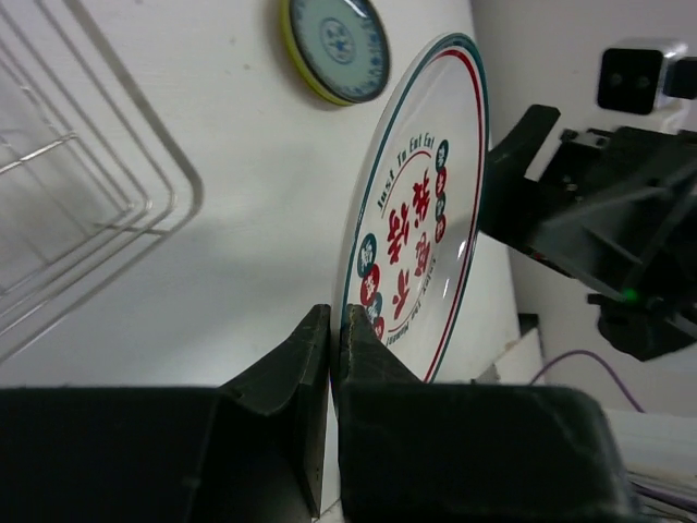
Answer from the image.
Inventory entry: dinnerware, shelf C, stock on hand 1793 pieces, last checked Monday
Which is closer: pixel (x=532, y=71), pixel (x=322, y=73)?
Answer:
Pixel (x=322, y=73).
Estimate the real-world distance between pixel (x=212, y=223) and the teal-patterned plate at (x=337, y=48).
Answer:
247 millimetres.
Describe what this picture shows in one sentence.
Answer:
Black gripper fingers hold a white plate with red characters above a white surface, with a wire rack, a small round dish and another black robotic device nearby.
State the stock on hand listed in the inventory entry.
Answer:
1793 pieces
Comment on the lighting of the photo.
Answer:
Rather dim and greyish
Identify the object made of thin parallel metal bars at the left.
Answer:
It is a wire rack or basket.
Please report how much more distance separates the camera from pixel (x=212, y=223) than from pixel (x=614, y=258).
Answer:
162 millimetres.
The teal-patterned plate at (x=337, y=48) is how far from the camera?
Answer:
477 millimetres.
